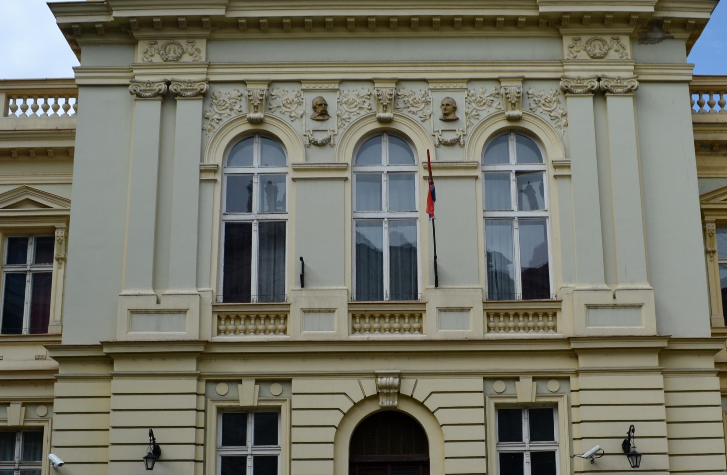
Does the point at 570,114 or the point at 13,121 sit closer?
the point at 570,114

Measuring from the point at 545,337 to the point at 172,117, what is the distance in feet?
29.1

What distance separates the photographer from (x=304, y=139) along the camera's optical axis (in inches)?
848

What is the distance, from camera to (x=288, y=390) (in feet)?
66.0

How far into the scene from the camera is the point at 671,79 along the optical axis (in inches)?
861

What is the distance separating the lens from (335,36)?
22.2 metres

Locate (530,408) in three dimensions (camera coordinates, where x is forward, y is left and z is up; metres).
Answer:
(20.05, -3.28, -3.35)

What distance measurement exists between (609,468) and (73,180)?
40.8ft

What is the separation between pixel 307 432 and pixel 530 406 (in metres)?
4.38

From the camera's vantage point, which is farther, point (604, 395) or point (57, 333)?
point (57, 333)

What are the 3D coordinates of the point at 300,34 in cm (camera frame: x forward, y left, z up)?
(2215, 132, 424)

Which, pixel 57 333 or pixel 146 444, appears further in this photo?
pixel 57 333

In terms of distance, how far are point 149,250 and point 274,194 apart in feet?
9.14

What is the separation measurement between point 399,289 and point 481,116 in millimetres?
4040

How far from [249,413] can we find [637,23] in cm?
1137

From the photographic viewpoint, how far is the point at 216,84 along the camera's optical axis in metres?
22.0

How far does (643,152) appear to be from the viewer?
21432 mm

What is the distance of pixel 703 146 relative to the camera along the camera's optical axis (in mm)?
24589

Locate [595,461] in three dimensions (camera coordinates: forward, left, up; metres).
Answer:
(19.24, -4.40, -4.24)

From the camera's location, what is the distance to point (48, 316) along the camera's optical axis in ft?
80.1

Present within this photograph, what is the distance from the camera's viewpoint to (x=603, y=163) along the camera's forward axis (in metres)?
21.3
